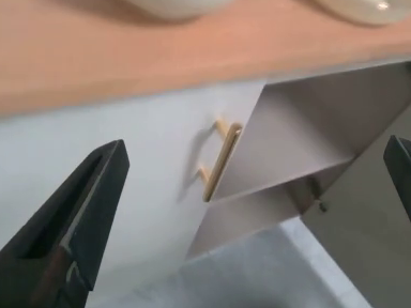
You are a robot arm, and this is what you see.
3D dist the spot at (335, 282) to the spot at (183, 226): 66cm.
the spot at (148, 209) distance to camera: 42cm.
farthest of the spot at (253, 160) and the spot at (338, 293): The spot at (338, 293).
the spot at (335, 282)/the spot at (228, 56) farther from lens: The spot at (335, 282).
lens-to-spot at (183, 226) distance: 54cm.
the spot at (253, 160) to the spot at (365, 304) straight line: 64cm.
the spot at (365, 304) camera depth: 97cm.
